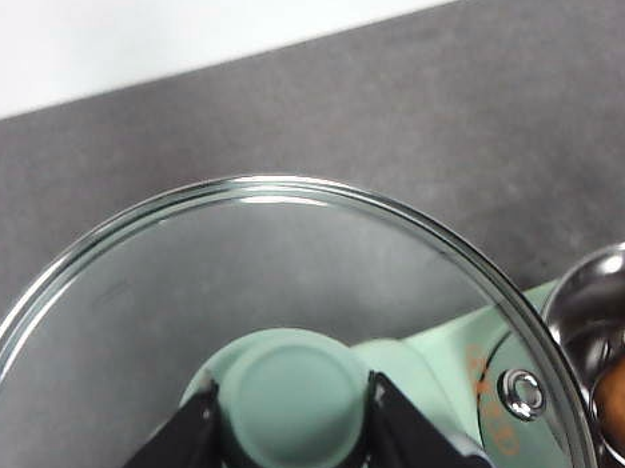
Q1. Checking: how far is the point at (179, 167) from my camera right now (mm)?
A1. 491 mm

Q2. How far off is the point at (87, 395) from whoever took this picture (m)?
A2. 0.159 m

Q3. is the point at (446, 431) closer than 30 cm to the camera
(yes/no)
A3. Yes

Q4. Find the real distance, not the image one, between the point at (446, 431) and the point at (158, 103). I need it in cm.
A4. 43.4 cm

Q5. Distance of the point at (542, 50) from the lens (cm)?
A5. 58.9 cm

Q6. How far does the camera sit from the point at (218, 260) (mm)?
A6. 179 mm

